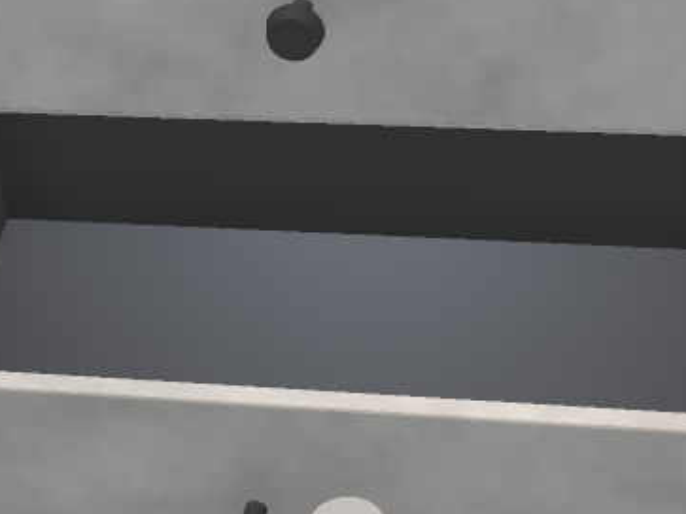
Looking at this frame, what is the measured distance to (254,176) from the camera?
1.170 metres

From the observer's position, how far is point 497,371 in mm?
1090

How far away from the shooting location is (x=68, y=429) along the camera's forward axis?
0.925 m

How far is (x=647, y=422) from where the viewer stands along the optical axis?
2.858ft

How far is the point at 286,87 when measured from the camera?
102.1 centimetres

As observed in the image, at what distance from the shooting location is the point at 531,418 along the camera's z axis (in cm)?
87.8

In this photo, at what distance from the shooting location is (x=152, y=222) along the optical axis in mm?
1203
